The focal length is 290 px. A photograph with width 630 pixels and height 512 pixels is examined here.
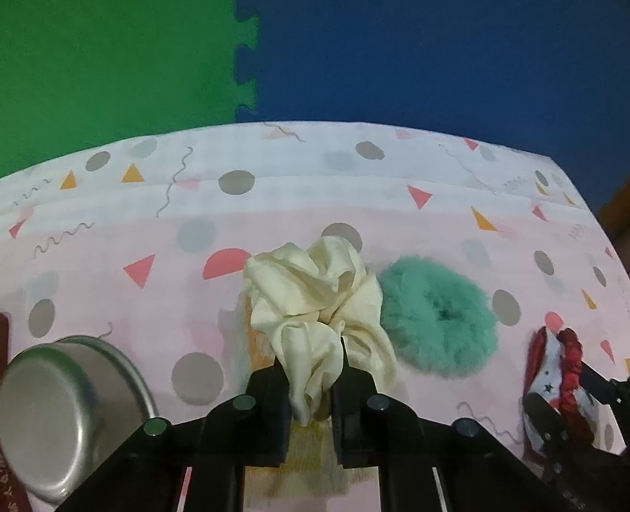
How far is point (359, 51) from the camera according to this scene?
0.257 m

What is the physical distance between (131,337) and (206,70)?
0.261m

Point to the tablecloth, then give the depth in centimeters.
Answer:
[218, 175], 24.3 centimeters

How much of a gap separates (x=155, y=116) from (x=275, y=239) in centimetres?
21.2

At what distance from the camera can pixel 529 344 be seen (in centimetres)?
18.7

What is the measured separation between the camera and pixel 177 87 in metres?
0.249

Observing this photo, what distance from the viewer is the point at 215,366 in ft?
0.507

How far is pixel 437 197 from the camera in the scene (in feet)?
0.874

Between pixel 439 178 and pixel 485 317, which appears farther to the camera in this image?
pixel 439 178

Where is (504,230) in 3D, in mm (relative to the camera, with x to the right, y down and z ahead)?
(197, -29, 260)

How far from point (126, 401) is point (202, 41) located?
0.309m

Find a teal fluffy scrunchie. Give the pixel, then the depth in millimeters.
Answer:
[440, 316], 163 millimeters

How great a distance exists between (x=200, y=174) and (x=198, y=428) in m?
0.223

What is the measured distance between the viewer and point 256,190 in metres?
0.238

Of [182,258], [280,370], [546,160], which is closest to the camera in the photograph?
[280,370]

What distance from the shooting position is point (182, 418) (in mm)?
133

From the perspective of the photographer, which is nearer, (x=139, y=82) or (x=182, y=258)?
(x=182, y=258)

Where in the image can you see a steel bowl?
(71, 399)

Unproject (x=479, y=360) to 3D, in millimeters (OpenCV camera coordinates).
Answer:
(106, 66, 159)

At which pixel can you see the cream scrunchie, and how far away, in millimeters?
(319, 305), 111 millimeters

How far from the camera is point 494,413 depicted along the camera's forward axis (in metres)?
0.153
